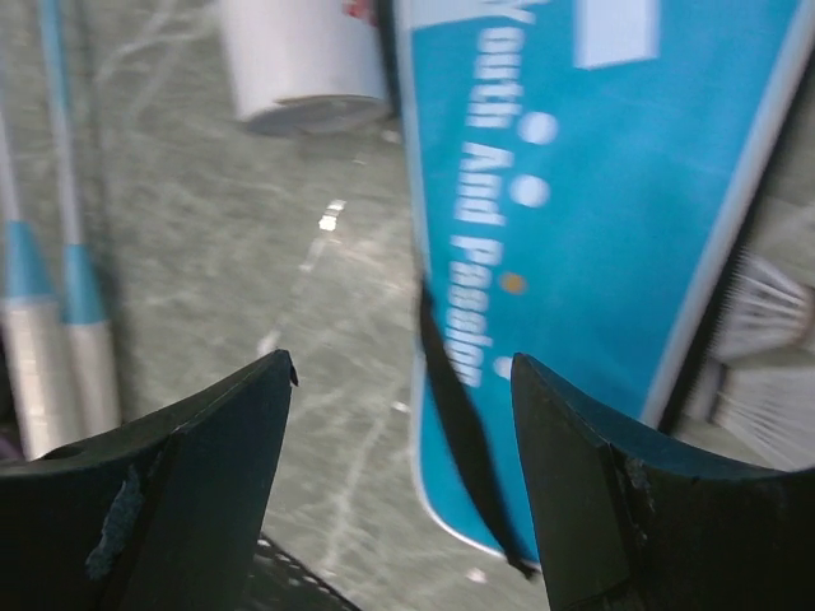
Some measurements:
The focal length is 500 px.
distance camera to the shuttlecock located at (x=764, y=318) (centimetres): 22
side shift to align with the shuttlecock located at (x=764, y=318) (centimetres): right: 16
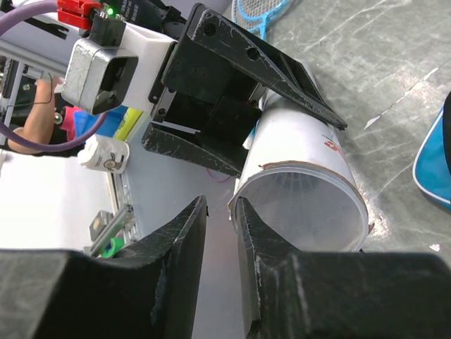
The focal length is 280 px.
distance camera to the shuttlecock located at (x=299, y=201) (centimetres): 16
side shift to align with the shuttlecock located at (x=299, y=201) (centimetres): right: 5
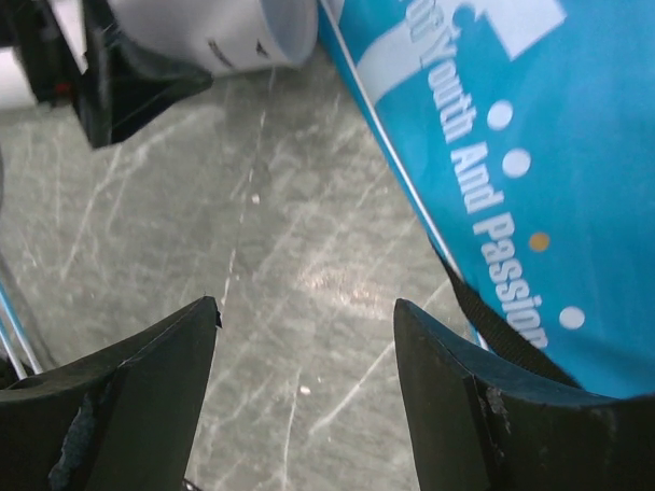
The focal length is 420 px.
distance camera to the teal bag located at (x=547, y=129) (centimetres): 19
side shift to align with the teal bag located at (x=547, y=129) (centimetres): right: 11
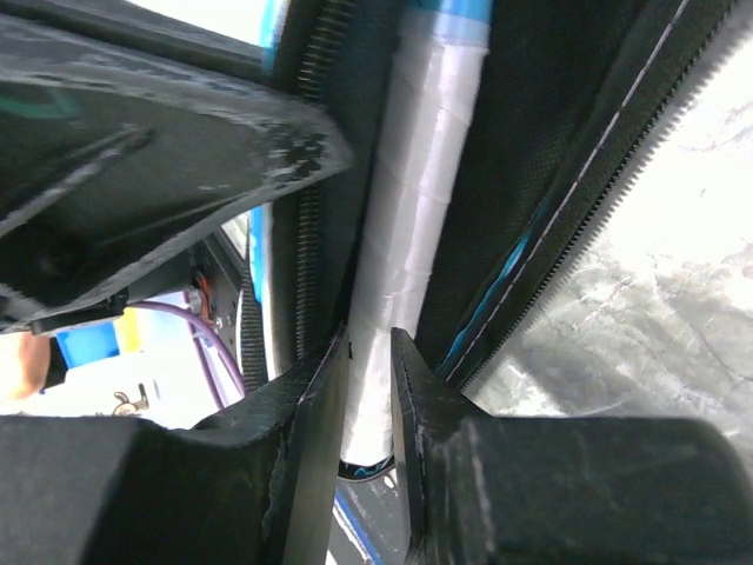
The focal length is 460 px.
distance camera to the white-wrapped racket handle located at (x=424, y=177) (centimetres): 12
